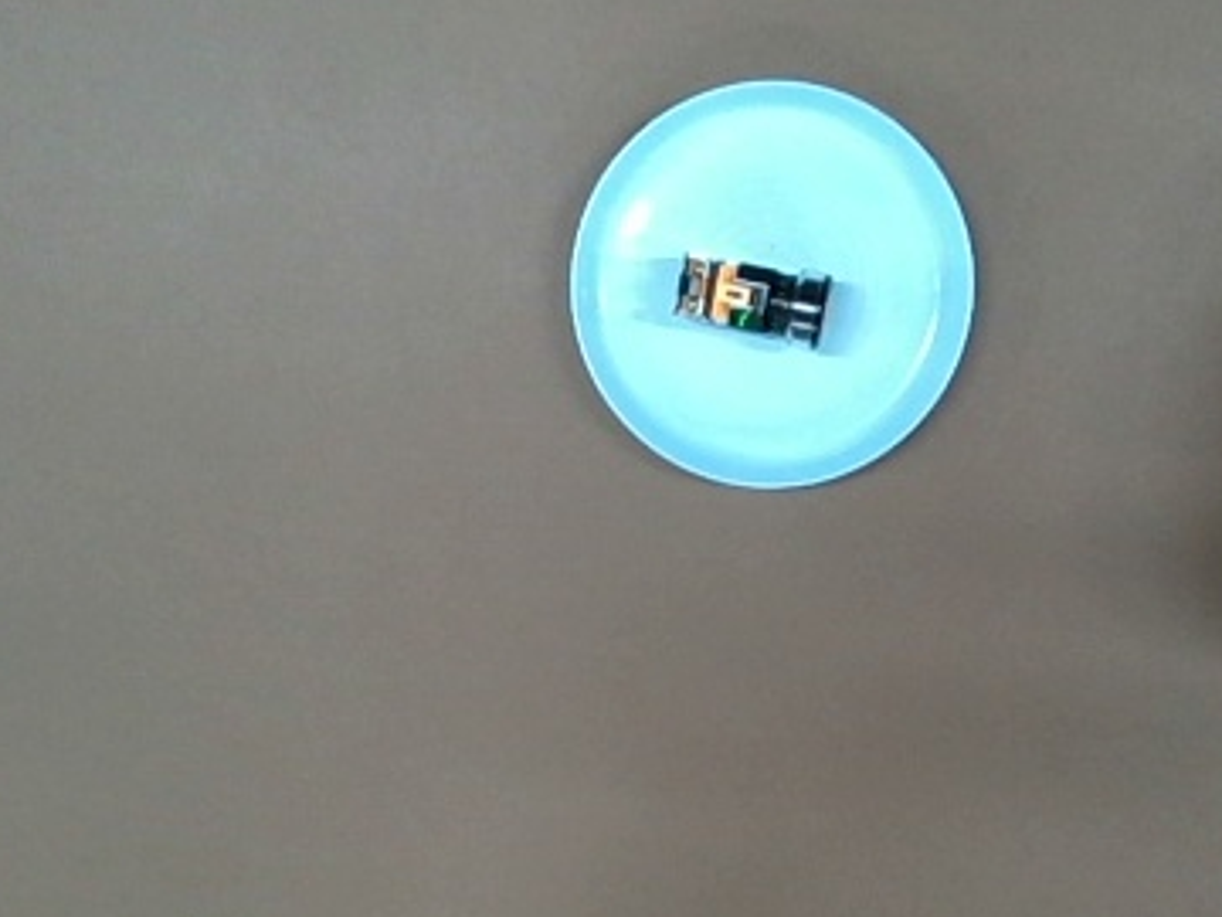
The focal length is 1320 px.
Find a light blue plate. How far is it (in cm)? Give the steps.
Pixel: (779, 174)
Endpoints: (630, 427), (916, 141)
Apparent span = √((916 - 630)² + (427 - 141)²) = 404 px
Physical span ≈ 18.6 cm
Depth = focal length · physical span / apparent span = 1320 · 18.6 / 404 = 60.8 cm
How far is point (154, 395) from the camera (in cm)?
63.8
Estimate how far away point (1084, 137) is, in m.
0.61
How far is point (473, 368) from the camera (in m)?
0.63
